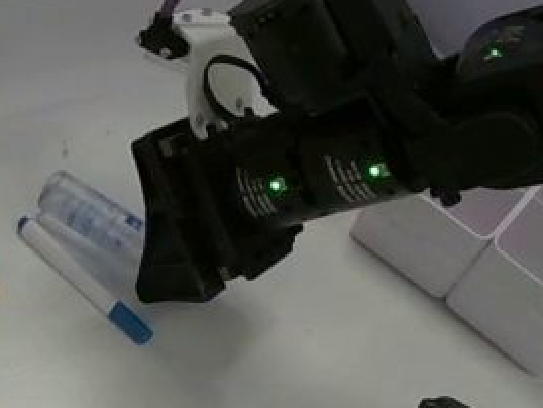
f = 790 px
How far is the surface at <124, 43> from where the picture was taken?
Answer: 71.7 cm
Which has the larger distance to the camera, the surface at <249, 35> or the surface at <311, 281>?
Answer: the surface at <311, 281>
Depth ordering question: the surface at <239, 190> in front of the surface at <156, 326> relative to the camera?
Answer: yes
Estimate the distance between the camera and the surface at <406, 77>.
Answer: 36.5 cm
Give me the direct distance from the surface at <239, 190> to the surface at <406, 77>.
Answer: 11.1 cm
